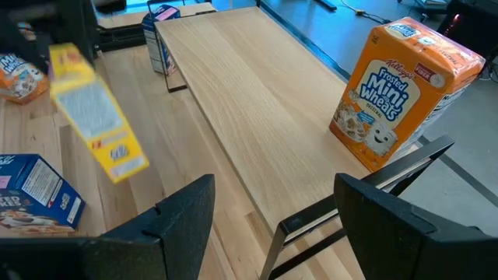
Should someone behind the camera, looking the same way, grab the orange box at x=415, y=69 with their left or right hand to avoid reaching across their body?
right
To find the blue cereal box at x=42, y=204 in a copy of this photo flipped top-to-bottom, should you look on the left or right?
left
